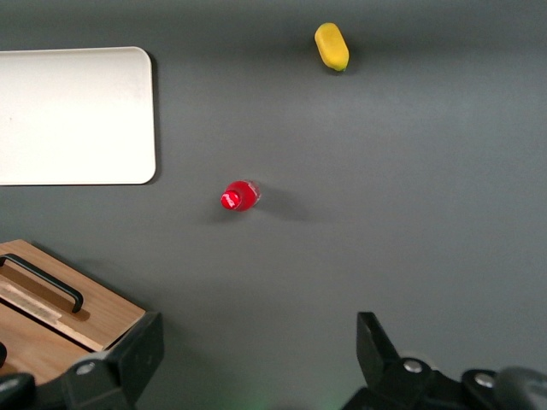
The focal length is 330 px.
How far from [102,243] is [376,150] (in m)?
0.597

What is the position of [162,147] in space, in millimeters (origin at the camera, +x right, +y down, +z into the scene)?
(-232, -117, 665)

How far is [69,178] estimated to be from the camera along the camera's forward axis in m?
0.679

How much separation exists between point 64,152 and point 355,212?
24.00 inches

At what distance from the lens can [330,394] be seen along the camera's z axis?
2.308 ft

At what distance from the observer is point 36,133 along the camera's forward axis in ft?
2.212

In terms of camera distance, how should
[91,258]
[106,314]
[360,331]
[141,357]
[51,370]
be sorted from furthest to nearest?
[91,258], [106,314], [51,370], [360,331], [141,357]

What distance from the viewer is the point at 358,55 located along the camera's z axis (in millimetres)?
630

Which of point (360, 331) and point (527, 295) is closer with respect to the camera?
point (360, 331)

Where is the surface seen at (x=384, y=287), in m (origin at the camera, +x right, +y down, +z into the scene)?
(0.218, 0.169, 0.673)

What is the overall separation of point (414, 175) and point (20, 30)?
0.840m

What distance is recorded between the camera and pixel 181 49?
0.644m

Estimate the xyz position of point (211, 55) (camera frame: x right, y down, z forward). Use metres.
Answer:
(-0.129, -0.295, 0.642)

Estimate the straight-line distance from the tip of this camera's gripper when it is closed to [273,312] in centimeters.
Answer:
56.2

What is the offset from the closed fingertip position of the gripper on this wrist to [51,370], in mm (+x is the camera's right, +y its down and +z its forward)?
(-315, 184, 313)

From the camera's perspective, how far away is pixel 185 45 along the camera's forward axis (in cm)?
64.2

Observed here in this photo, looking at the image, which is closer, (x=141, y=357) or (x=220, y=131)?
(x=141, y=357)

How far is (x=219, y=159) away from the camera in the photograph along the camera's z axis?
0.662 m

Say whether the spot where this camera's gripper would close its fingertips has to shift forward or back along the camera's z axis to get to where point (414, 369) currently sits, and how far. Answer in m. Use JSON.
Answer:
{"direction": "back", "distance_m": 0.062}

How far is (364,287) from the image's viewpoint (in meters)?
0.675

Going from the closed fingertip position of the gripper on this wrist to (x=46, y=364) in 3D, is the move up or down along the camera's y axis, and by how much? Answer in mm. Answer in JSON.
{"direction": "down", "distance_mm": 178}

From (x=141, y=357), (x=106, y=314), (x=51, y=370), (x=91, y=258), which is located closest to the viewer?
(x=141, y=357)

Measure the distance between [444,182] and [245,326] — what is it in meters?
0.500

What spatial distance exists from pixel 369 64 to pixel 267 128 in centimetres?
23.1

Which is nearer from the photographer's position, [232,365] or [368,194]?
[368,194]

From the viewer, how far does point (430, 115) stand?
0.634 m

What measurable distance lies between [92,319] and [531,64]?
93.3 cm
